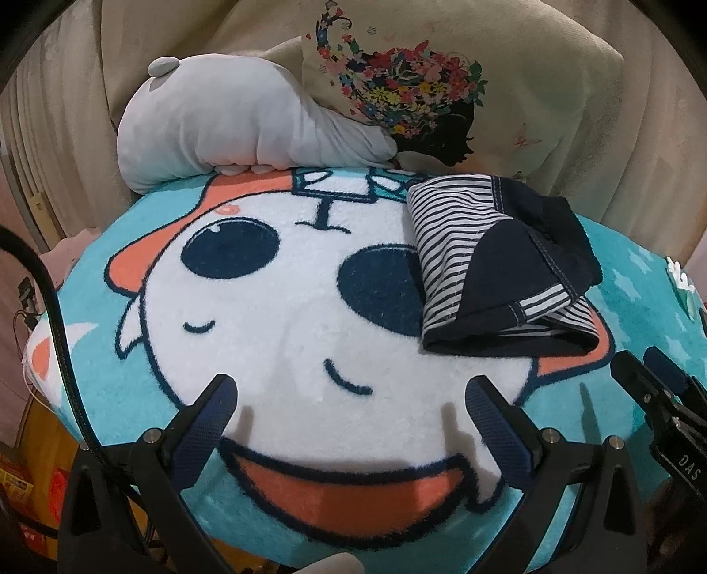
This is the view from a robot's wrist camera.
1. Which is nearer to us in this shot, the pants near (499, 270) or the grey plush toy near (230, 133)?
the pants
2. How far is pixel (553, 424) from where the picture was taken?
approx. 12.1 centimetres
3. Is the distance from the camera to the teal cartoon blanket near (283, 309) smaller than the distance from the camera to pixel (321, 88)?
yep
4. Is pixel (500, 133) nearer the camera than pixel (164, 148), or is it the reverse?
pixel (500, 133)
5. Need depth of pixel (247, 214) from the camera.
approx. 26.7 centimetres
